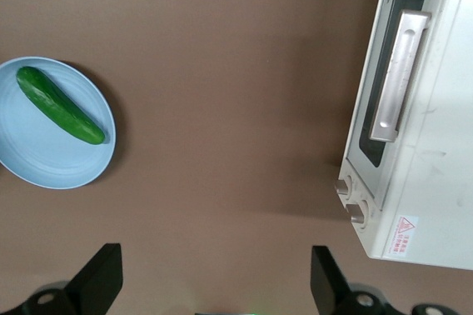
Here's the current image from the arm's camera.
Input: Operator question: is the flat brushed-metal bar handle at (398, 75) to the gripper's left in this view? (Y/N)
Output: N
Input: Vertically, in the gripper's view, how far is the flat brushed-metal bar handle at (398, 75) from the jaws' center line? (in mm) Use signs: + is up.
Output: +92
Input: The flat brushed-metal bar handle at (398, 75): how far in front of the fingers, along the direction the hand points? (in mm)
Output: 180
